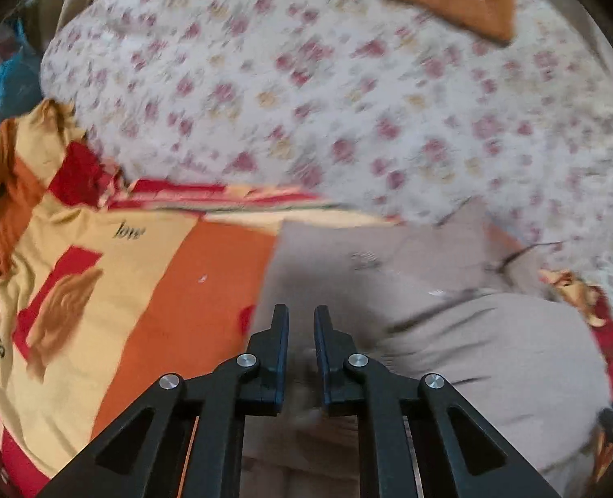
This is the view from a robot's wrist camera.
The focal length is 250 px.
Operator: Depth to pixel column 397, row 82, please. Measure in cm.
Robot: Roughly 23.3 cm
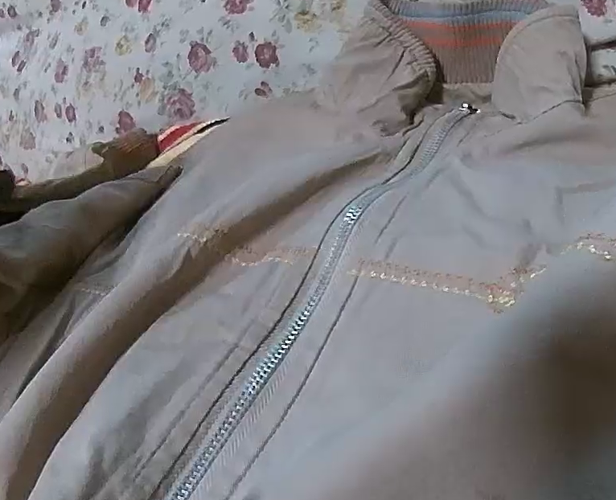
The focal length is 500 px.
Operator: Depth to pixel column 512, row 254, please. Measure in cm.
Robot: Roughly 16.5 cm
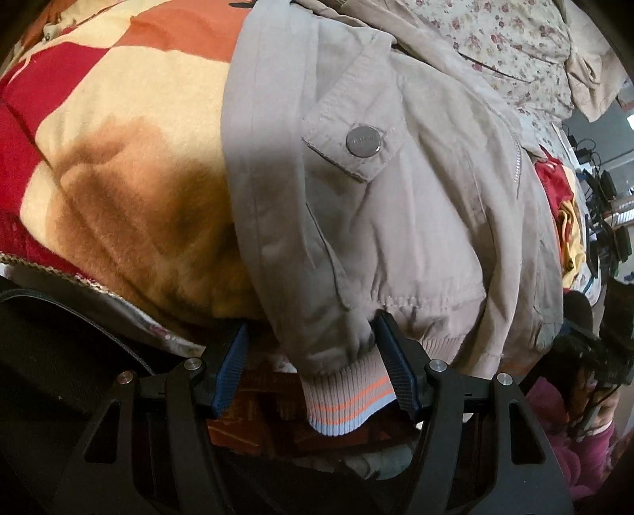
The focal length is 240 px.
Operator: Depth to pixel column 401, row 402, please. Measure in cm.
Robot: Roughly 7.4 cm
